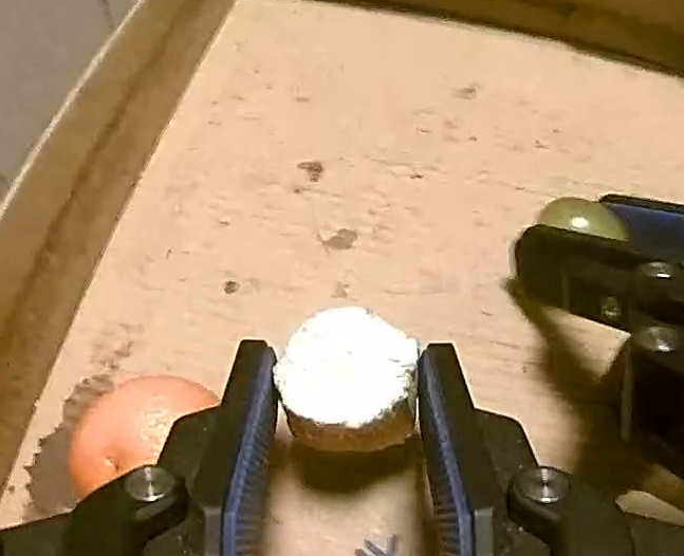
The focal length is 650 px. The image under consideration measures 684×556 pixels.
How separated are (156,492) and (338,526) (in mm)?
64

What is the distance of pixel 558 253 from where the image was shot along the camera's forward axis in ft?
0.456

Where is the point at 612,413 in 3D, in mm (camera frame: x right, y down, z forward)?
(65, 35, 148)

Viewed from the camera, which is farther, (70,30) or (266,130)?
(70,30)

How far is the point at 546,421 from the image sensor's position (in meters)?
0.147

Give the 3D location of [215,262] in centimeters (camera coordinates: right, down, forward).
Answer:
(-3.3, -0.4, 16.7)

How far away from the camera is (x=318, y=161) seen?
0.185 metres

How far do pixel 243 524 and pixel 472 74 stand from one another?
171 millimetres

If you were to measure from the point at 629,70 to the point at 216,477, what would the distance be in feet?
0.677

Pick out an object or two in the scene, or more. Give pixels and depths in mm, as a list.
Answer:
- white round chunk (347, 376): 121 mm
- cardboard tray (165, 70): 186 mm

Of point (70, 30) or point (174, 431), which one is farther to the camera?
point (70, 30)

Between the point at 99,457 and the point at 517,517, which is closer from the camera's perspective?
the point at 517,517

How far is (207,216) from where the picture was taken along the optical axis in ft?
0.573

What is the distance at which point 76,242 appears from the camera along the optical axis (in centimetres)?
15.6

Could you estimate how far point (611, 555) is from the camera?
67 mm

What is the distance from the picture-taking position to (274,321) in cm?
15.9

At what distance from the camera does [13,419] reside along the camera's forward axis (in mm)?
137

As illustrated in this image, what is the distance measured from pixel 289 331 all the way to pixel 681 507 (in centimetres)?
10.5
